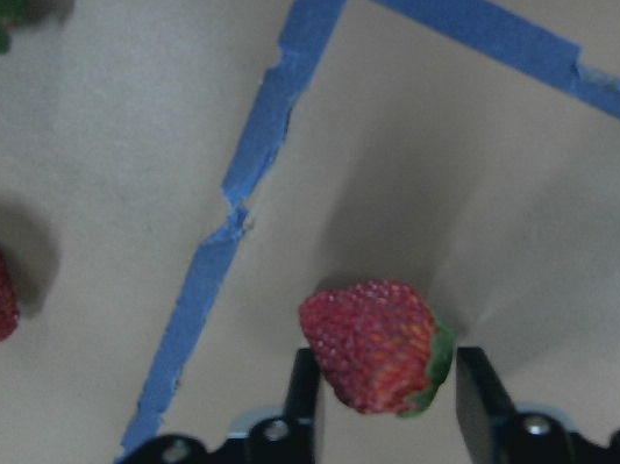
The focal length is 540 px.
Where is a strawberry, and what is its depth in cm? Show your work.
Position in the image: (378, 342)
Edges: (355, 285), (416, 414)
Size in the image = sqrt((416 - 355)^2 + (414 - 285)^2) = 143 px
Actual size ≈ 3.2 cm
Depth = focal length * actual size / size in the image = 540 * 3.2 / 143 = 12.1 cm
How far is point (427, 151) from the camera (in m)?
0.125
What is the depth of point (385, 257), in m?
0.139
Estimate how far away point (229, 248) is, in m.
0.141
